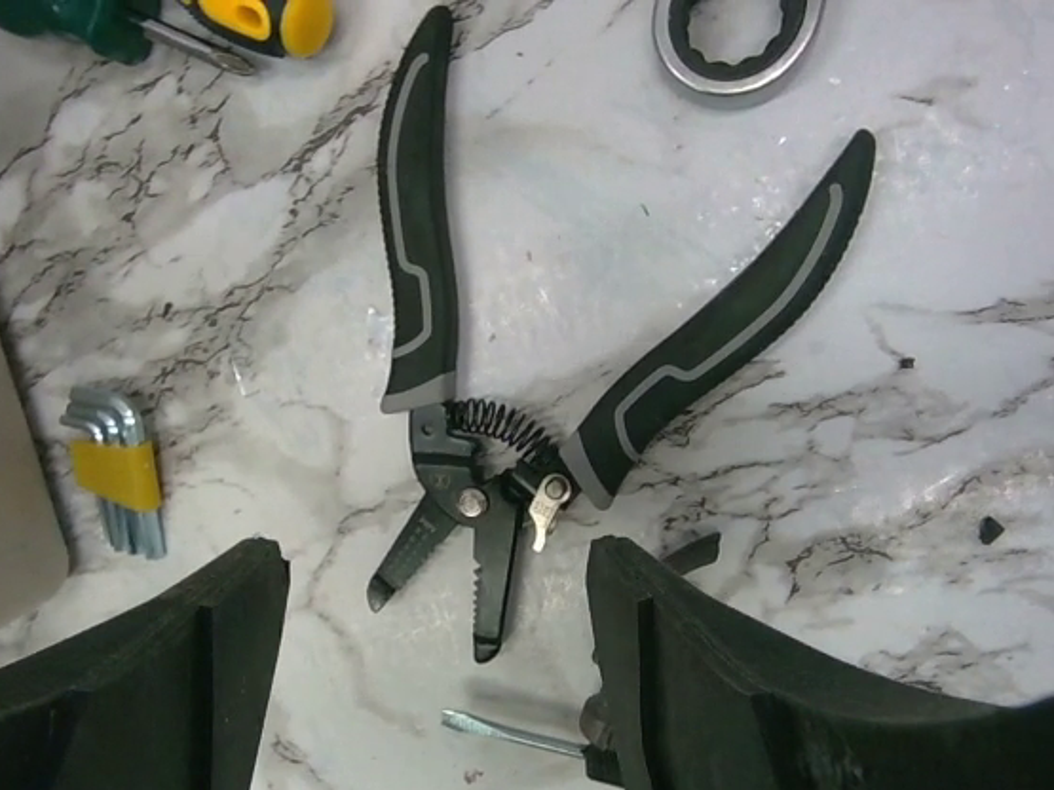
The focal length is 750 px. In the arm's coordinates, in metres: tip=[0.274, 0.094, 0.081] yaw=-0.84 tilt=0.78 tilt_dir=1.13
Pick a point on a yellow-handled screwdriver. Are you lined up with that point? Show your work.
Yellow-handled screwdriver: pixel (306, 37)
Going straight down, the gripper lands at: (522, 496)
Gap right in the image ≈ -0.055 m
Gap up in the image ≈ 0.120 m
Image right, in the arm's axes = (cos(yaw), sin(yaw)) = (cos(-0.84), sin(-0.84)) = (0.667, -0.745)
Image up, in the arm's axes = (-sin(yaw), cos(yaw)) = (0.745, 0.667)
Move = gap right × image right + gap up × image up = -0.055 × (0.667, -0.745) + 0.120 × (0.745, 0.667) = (0.053, 0.121) m
Target = tip + move = (0.274, 0.094) + (0.053, 0.121) = (0.327, 0.215) m
Length of the move = √(0.053² + 0.121²) = 0.132 m
Lined up (within 0.02 m)? 0.132 ≥ 0.02, so no
